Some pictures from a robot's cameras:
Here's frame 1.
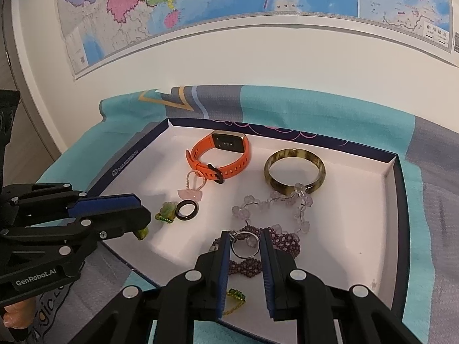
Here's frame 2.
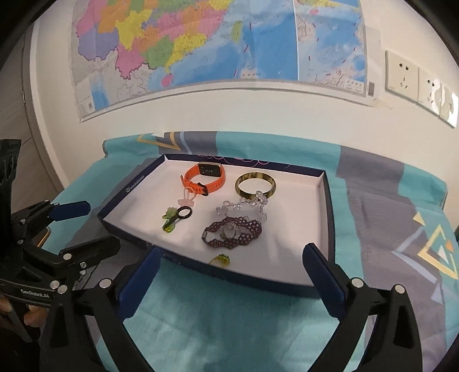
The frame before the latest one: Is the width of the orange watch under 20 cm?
yes
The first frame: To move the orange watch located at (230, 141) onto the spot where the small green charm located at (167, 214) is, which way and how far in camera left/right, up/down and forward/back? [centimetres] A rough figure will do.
5 cm left, 8 cm down and 5 cm back
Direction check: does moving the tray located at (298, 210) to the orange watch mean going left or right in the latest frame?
left
